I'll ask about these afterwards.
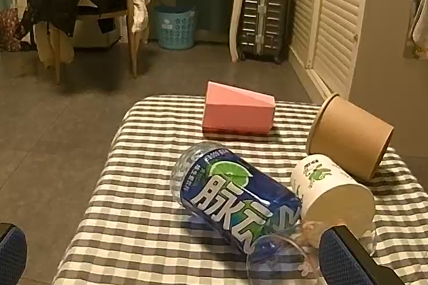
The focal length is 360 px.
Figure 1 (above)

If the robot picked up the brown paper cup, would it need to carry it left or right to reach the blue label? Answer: left
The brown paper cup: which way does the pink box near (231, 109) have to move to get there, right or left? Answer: right
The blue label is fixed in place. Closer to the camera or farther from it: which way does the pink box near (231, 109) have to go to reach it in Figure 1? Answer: closer
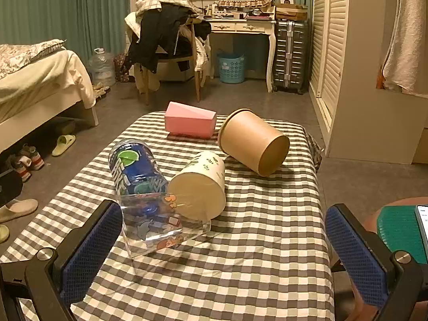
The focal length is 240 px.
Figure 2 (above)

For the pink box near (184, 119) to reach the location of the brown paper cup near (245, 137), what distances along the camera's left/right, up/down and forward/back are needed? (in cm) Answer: 10.9 cm right, then 3.2 cm down, then 10.8 cm back
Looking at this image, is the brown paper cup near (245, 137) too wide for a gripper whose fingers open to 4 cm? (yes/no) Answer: yes
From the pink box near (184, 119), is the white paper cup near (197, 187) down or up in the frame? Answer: down
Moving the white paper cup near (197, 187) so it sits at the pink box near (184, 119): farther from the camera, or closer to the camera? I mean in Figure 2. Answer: farther
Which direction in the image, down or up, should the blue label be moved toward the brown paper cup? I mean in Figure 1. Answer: up
